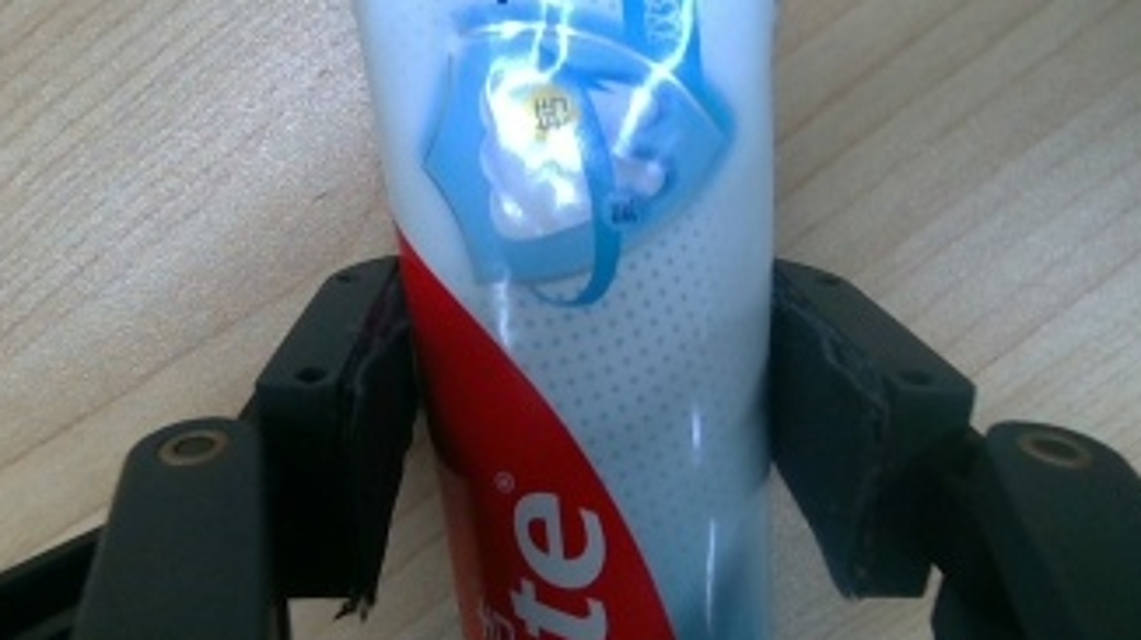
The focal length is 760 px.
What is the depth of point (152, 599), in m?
0.05
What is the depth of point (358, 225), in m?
0.10
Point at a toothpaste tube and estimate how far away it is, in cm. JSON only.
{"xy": [572, 26], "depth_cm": 6.5}
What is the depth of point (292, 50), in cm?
9.8
